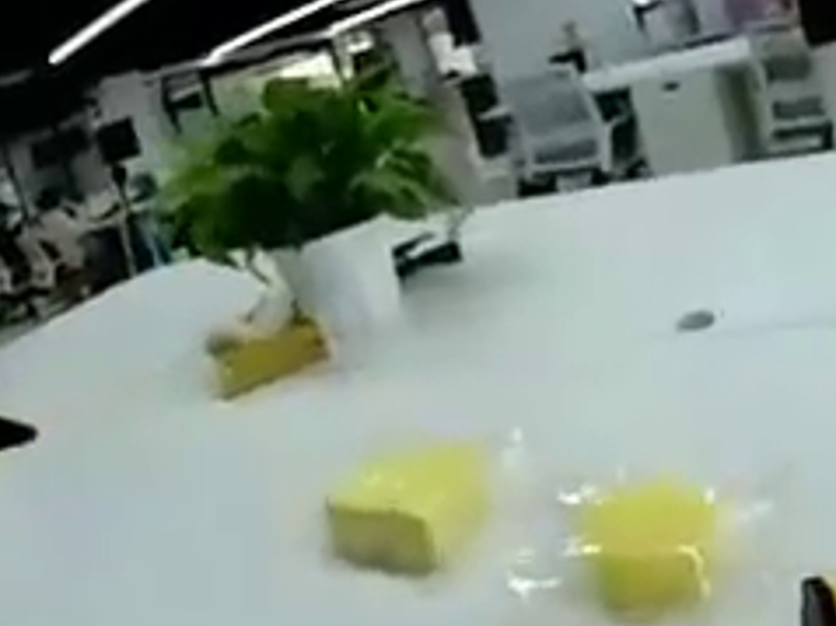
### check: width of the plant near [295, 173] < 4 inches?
Nope.

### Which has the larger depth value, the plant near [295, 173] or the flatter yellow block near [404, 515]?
the plant

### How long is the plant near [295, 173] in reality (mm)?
It's 349 millimetres long.

